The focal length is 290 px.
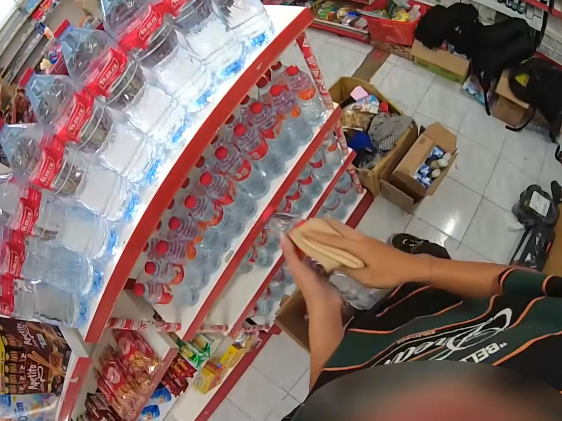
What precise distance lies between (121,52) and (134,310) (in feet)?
2.622

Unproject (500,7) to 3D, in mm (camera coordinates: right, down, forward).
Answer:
(1267, -1207, 1050)

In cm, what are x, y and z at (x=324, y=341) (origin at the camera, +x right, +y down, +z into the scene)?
(6.1, 20.6, 42.2)

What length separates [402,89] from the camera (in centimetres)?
170.5

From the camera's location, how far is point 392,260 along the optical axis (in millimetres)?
394

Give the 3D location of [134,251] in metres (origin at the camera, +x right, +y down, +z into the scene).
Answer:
(-0.298, 0.086, 0.540)

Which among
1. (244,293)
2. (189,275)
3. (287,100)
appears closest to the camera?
(287,100)

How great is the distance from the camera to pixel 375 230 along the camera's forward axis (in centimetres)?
152.2

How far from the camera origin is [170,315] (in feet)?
2.903

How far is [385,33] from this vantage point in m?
1.693

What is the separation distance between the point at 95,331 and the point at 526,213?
181.8 cm

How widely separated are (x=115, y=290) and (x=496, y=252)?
5.391ft

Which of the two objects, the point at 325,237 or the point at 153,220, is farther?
the point at 153,220

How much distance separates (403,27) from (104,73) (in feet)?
6.064

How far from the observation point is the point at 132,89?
16.29 inches

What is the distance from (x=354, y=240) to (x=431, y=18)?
1.736 meters

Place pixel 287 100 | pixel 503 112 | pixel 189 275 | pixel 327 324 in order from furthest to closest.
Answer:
pixel 503 112 → pixel 189 275 → pixel 287 100 → pixel 327 324

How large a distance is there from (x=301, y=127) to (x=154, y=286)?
2.056ft

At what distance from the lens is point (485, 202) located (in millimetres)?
1346

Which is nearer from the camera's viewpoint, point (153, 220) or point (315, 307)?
point (315, 307)

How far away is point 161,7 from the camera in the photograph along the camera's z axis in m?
0.369

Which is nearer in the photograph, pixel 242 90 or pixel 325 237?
pixel 325 237

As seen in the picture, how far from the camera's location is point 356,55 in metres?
1.954
